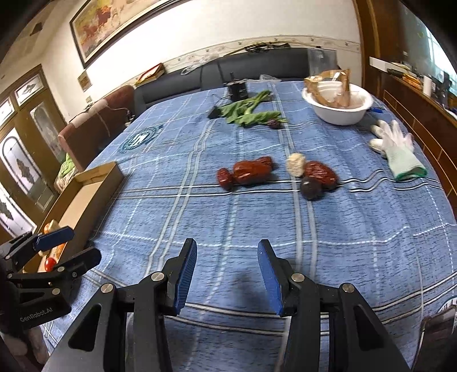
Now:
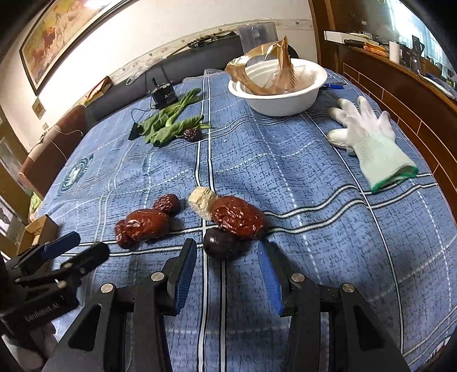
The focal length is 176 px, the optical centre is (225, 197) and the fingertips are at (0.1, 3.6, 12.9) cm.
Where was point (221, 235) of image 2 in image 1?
[313, 181]
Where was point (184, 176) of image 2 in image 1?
[276, 148]
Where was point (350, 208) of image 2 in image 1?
[382, 181]
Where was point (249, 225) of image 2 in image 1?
[329, 177]
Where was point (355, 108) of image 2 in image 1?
[389, 127]
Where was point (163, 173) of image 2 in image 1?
[255, 144]
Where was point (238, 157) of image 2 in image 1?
[313, 144]
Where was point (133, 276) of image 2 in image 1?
[233, 208]
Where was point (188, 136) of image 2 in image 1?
[272, 124]
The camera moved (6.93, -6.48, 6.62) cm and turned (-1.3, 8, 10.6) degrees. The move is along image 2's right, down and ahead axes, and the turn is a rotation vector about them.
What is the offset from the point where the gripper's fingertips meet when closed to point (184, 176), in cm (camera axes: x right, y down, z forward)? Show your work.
Same point in image 1: (276, 148)
Lens distortion: small
Without the rotation = (276, 148) rotated by (1.3, -8, -10.6) degrees = (241, 139)
Shift in x = 241 - 184 = 57 px
Pixels from centre = 241 - 225 = 16 px
Depth = (focal length * move right - pixels from centre * move ahead) / shift = (176 * 6.93 - 16 * 6.62) / 57 = (1219.68 - 105.92) / 57 = 1113.76 / 57 = 19.5 cm
Right of the camera ≈ -4.7 cm
Down from the camera ≈ -2.4 cm
From the fingertips = (right, down, depth) - fingertips = (-4.7, -2.4, 19.5) - (0.1, 3.6, 12.9) = (-4.8, -6.0, 6.6) cm
Between the fingers? no
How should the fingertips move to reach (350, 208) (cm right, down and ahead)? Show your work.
Same point in image 1: (382, 181)
Lens distortion: too large to triangulate
Depth by eye ≈ 11.0 cm
Right of the camera ≈ 9.5 cm
Down from the camera ≈ 0.9 cm
From the fingertips = (right, down, depth) - fingertips = (9.5, 0.9, 11.0) - (0.1, 3.6, 12.9) = (9.4, -2.7, -1.9) cm
Between the fingers? no
